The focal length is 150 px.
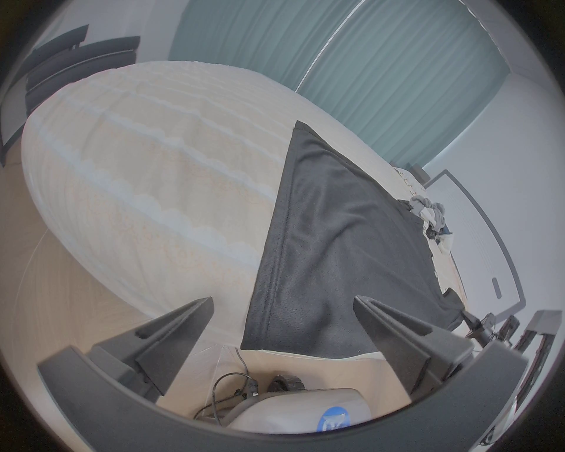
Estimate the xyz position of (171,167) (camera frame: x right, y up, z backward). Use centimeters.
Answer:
(-10.0, 5.3, -11.5)

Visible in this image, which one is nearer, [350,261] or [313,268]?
[313,268]

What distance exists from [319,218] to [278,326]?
115 mm

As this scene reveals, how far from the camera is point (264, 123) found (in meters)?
0.262

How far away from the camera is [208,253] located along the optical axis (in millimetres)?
102

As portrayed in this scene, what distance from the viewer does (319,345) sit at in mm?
111

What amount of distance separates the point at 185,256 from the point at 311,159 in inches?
9.38

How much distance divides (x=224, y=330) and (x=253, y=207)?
0.356 ft

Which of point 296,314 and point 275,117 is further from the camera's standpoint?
point 275,117

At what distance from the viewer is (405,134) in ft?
4.100

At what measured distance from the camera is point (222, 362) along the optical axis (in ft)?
1.125

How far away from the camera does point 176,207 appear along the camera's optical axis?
4.08 inches

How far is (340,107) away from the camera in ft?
4.109

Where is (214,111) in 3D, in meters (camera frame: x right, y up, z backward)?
(-0.111, 0.191, -0.204)

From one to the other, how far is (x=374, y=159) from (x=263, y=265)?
3.392 feet

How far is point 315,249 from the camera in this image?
142 millimetres

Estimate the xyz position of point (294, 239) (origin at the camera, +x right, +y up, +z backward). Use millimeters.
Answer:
(12, -11, -138)

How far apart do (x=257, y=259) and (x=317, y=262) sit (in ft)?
0.184

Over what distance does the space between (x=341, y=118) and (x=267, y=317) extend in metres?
1.823

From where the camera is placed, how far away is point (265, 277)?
11.3 centimetres

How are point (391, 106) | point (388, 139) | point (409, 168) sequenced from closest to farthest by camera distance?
point (391, 106)
point (388, 139)
point (409, 168)

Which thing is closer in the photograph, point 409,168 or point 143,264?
point 143,264

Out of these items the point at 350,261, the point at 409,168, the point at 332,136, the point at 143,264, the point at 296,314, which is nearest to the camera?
the point at 143,264
